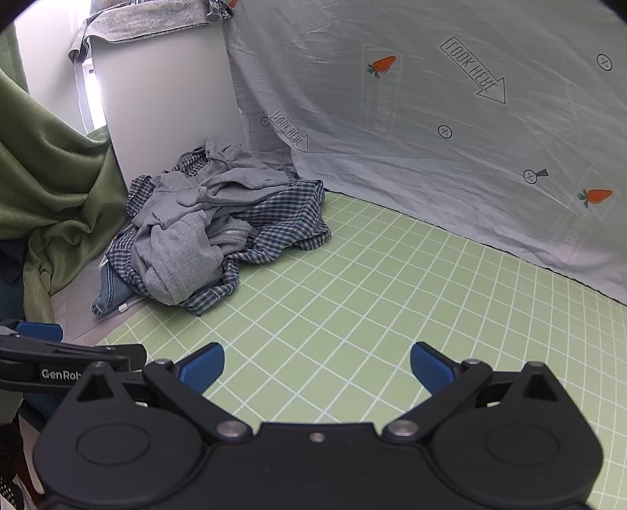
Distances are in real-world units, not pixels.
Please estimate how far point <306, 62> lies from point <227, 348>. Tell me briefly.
It's about 62.8 centimeters.
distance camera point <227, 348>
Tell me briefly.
Depth: 36.0 centimeters.
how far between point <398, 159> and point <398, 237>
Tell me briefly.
About 19.7 centimeters.
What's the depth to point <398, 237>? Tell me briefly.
That's 53.6 centimeters.
